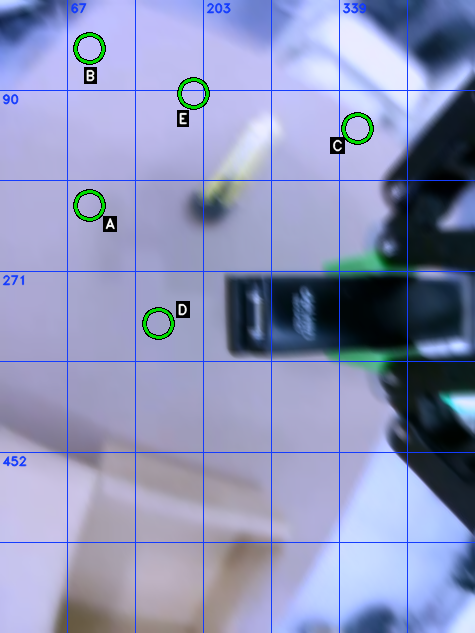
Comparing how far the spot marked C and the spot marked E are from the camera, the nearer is the spot marked E.
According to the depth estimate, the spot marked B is 32 centimetres from the camera.
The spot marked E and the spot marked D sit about 27 centimetres from each other.
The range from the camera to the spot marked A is 32 centimetres.
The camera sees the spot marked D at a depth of 34 centimetres.
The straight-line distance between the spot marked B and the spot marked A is 21 centimetres.
